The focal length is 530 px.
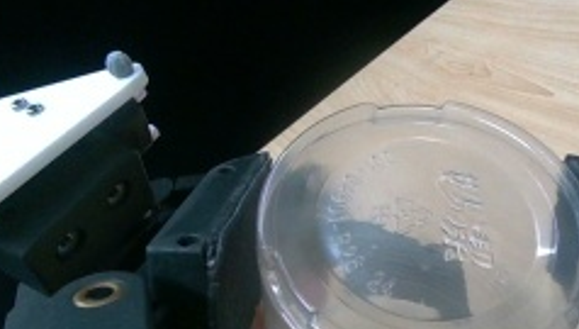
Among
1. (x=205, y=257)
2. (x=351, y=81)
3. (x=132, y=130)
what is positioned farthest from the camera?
(x=351, y=81)

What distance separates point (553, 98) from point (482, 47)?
4.85 inches

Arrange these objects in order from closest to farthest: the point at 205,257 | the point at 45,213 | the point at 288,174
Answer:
the point at 205,257
the point at 288,174
the point at 45,213

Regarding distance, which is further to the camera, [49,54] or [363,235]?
[49,54]

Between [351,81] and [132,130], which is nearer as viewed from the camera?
[132,130]

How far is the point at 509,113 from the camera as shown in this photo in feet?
1.282

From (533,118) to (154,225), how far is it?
29.7 cm

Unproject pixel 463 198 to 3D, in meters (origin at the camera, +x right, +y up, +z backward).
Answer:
(0.030, -0.006, -0.087)

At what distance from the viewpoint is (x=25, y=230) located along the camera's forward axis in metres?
0.152

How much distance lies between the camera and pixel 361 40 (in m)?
1.207

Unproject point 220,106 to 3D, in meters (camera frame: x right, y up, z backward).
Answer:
(-0.131, 0.114, -1.066)

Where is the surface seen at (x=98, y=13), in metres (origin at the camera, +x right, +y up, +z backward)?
(-0.295, 0.237, -0.879)

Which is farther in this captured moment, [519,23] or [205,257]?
[519,23]

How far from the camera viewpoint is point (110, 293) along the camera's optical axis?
0.231ft

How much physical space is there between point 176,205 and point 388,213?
116 millimetres

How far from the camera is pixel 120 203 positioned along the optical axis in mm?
174

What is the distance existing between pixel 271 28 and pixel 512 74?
69.9 cm

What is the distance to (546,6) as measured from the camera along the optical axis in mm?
472

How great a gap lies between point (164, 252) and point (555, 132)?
345mm

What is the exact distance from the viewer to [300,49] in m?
1.120

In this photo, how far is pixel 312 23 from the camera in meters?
1.110

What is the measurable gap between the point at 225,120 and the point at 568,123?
2.635 feet

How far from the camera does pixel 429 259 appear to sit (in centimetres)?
8.2
